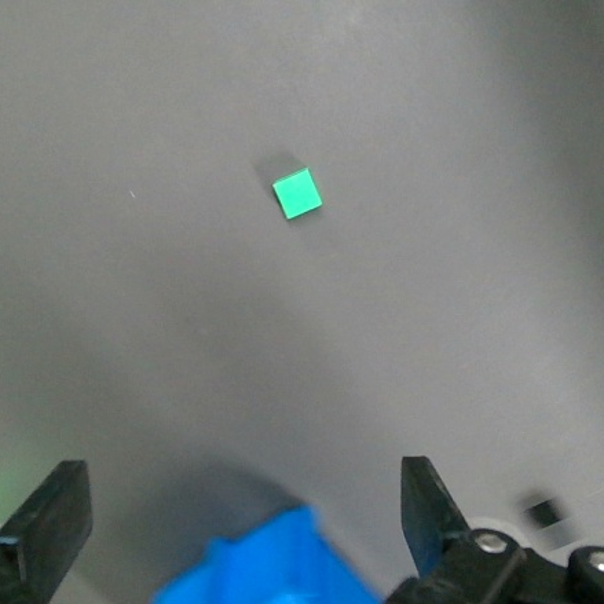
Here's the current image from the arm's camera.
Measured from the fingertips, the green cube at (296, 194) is 15 inches away.
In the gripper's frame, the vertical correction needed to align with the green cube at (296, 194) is 5 inches up.
